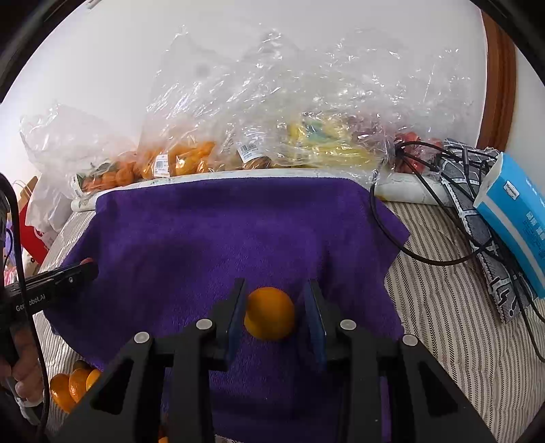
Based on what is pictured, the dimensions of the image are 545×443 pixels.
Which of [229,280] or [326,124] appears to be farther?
[326,124]

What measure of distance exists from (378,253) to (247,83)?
10.53 inches

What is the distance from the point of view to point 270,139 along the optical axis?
225mm

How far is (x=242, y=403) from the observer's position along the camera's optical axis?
0.10 m

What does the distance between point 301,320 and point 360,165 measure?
0.499 ft

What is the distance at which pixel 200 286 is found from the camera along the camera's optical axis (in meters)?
0.17

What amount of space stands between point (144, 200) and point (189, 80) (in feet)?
0.62

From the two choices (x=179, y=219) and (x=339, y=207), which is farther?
(x=179, y=219)

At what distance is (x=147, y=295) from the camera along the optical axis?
0.16 metres

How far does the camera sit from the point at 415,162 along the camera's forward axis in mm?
188

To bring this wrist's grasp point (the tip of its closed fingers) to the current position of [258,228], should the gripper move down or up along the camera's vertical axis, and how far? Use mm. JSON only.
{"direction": "up", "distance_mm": 40}

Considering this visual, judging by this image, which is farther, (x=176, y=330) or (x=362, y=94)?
(x=362, y=94)

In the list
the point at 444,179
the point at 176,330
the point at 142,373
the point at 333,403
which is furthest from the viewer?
the point at 444,179

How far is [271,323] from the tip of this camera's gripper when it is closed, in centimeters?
2.3

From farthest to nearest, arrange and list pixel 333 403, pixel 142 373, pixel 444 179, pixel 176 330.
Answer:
1. pixel 444 179
2. pixel 176 330
3. pixel 333 403
4. pixel 142 373

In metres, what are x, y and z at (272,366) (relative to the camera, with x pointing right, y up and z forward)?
(-0.003, -0.087, 0.115)

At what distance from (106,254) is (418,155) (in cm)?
40.3

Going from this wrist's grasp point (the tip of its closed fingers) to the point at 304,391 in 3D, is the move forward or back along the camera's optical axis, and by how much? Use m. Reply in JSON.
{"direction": "back", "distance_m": 0.029}

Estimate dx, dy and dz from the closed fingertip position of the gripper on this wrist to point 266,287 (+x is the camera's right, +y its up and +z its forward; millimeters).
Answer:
(-8, 1, 2)

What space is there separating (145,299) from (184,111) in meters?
0.27

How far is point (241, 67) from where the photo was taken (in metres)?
0.23

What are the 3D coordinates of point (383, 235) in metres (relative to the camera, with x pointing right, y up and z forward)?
(0.092, -0.003, 0.165)

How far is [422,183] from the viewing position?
185 mm

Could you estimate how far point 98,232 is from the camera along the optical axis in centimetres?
21.0

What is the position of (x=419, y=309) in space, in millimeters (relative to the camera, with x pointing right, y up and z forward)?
(112, -61, 129)

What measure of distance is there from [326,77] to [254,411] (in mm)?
319

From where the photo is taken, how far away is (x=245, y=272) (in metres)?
0.17
